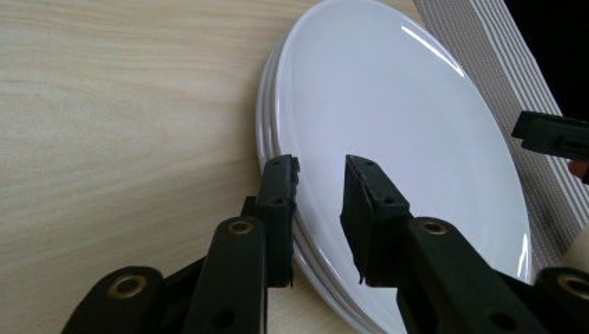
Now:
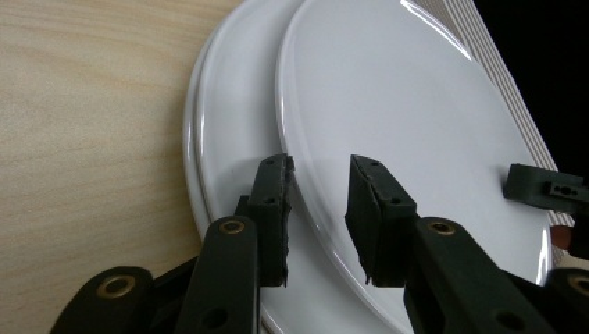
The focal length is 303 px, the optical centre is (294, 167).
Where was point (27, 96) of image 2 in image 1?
[150, 121]
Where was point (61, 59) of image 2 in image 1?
[166, 89]
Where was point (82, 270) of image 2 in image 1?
[200, 247]
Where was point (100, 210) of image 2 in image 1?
[206, 204]
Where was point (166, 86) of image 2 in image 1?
[237, 104]
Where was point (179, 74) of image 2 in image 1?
[246, 92]
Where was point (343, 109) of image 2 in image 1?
[376, 110]
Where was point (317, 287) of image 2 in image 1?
hidden
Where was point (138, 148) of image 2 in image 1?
[224, 155]
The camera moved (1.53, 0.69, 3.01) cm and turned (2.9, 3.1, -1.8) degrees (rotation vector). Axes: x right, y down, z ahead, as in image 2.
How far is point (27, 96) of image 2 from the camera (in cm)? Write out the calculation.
Match in image 1: (150, 121)
Lens distortion: small
Without the rotation = (150, 121) rotated by (-2.9, -3.1, 1.8) degrees = (132, 131)
Disparity in x = 132 − 27 = 105 px
Pixels from centre = 132 − 294 = -162 px
Depth = (focal length × move right − pixels from centre × move ahead) ÷ disparity = (303 × 1.53 − (-162) × 3.01) ÷ 105 = (463.59 − (-487.62)) ÷ 105 = 951.21 ÷ 105 = 9.1 cm
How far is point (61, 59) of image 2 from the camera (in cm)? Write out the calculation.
Match in image 1: (166, 89)
Lens distortion: small
Without the rotation = (166, 89) rotated by (-2.9, -3.1, 1.8) degrees = (150, 99)
Disparity in x = 150 − 61 = 89 px
Pixels from centre = 150 − 294 = -144 px
Depth = (focal length × move right − pixels from centre × move ahead) ÷ disparity = (303 × 1.53 − (-144) × 3.01) ÷ 89 = (463.59 − (-433.44)) ÷ 89 = 897.03 ÷ 89 = 10.1 cm
